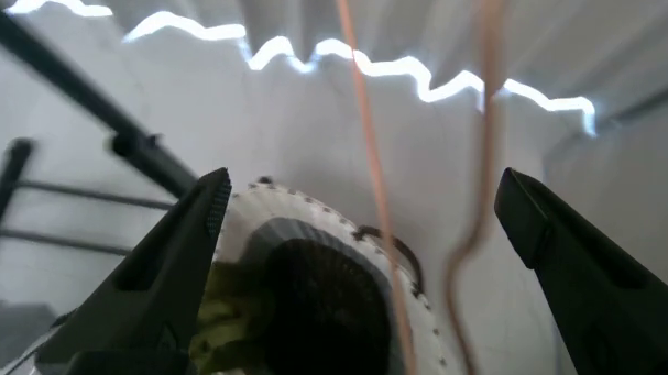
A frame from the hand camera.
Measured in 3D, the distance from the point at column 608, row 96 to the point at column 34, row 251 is 1736 millimeters.
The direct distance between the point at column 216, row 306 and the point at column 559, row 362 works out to 959 millimeters.
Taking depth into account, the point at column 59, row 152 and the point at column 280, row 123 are 658 millimeters apart.
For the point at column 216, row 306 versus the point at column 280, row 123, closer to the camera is the point at column 216, row 306.
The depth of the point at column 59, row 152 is 1059 millimeters.
